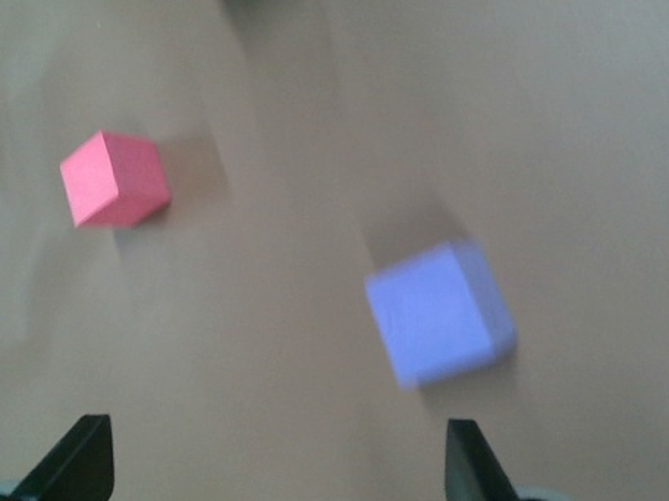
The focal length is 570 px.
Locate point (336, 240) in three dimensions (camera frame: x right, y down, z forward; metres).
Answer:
(0.001, -0.007, 0.417)

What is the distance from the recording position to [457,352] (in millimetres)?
315

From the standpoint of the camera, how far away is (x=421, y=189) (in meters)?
0.39

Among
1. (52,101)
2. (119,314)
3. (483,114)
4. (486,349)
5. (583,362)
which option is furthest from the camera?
(52,101)

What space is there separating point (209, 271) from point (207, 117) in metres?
0.13

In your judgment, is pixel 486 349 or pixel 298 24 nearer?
pixel 486 349

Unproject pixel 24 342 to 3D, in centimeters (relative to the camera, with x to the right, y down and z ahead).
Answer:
(-33.1, 9.8, 59.9)

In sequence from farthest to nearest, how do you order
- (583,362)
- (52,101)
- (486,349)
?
(52,101)
(583,362)
(486,349)

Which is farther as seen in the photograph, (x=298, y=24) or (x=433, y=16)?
(x=298, y=24)

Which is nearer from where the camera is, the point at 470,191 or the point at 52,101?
the point at 470,191

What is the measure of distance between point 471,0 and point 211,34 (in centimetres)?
22.3

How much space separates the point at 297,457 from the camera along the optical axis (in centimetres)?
43.5

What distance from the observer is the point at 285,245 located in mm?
438

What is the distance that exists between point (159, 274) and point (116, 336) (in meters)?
0.08

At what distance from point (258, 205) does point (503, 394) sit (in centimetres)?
22.6

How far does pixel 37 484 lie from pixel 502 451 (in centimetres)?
30.6

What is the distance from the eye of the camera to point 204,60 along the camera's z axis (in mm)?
477

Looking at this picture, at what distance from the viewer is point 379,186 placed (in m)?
0.40

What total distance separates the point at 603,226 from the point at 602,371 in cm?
8.4

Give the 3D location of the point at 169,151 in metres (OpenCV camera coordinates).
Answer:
(-0.147, -0.088, 0.497)

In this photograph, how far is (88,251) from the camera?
0.55m

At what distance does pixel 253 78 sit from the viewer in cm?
45.3

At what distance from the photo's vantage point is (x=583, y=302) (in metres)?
0.34
